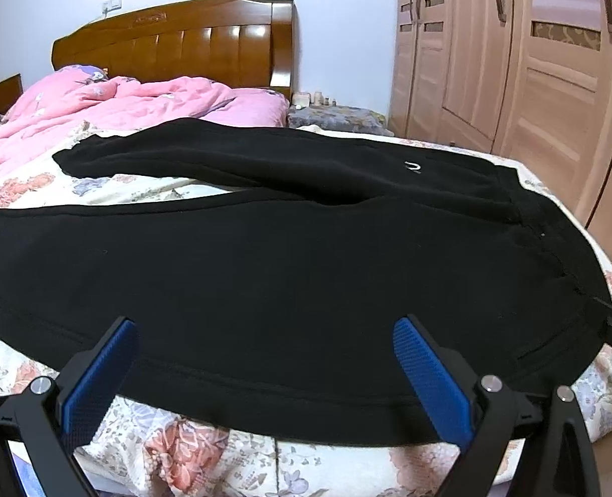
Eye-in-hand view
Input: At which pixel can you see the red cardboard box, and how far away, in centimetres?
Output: I can't spot any red cardboard box.
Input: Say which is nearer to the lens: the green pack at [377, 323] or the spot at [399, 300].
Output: I can't answer that: there isn't a green pack in the photo.
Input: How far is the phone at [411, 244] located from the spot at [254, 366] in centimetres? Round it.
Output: No phone in view, so I can't say.
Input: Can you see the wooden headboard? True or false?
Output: true
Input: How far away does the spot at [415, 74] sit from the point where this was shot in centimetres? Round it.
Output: Its depth is about 127cm.
